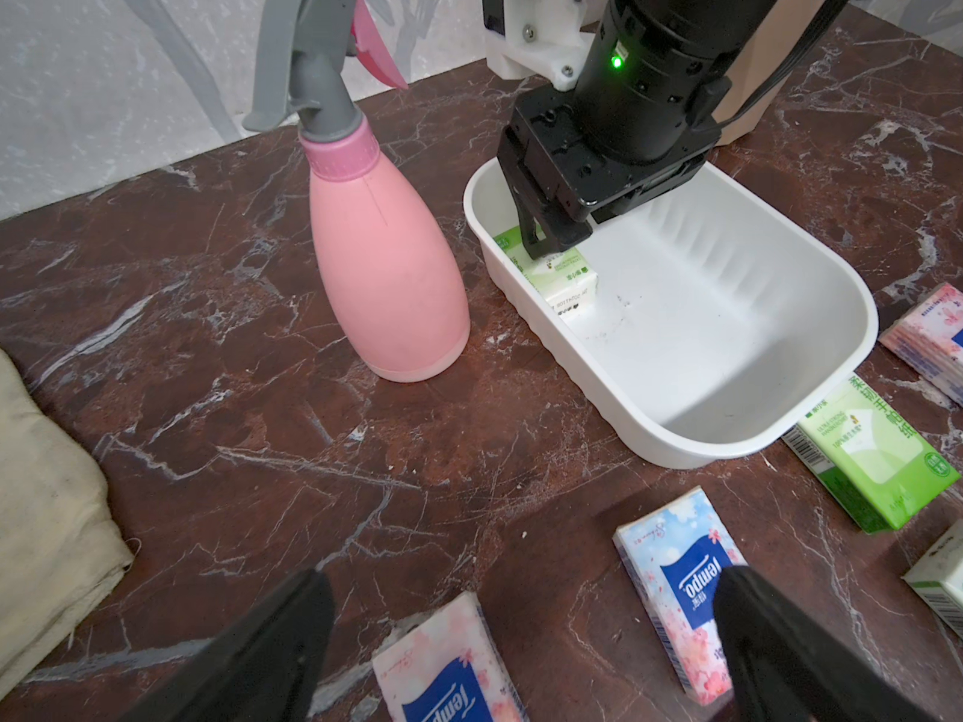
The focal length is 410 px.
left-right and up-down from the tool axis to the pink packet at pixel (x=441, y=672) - 4 cm left and 11 cm down.
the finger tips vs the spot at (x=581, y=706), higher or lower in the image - Higher.
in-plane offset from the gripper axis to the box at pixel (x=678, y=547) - 8 cm right and 8 cm down.
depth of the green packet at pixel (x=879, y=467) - 22 cm.
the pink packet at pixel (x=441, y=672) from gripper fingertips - 12 cm.
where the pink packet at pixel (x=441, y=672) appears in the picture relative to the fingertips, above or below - Below.
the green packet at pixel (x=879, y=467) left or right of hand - Right.
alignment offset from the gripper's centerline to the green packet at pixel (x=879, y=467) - 19 cm right and 6 cm down.
